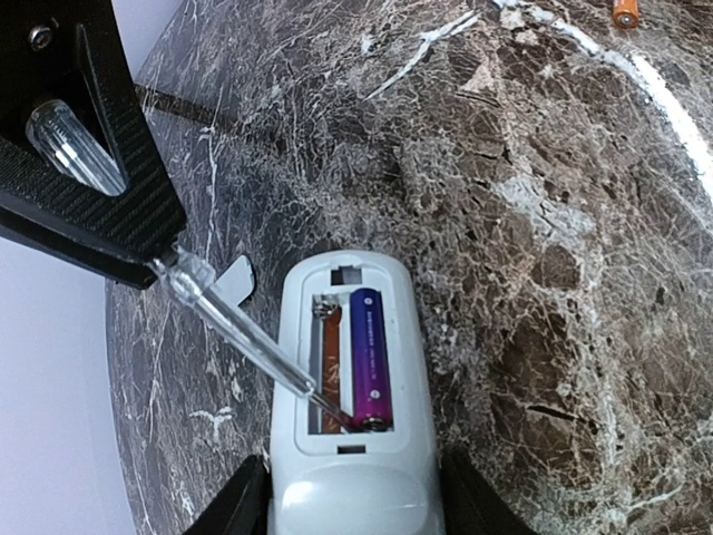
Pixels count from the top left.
How much distance separates the camera from the purple cylindrical battery near column 369, row 359? I need it in centimeters. A rough figure will do.

10 centimeters

What is the depth value of the point at column 478, row 110? I need it in centimeters. A rough figure will do.

14 centimeters

Which is the closer of the two, the point at column 304, row 136 or the slim white plastic remote control near column 403, row 334?

The slim white plastic remote control near column 403, row 334

How far off is the point at column 232, row 279 from whoever took this picture? I need it in centimeters. A rough figure will do.

24 centimeters

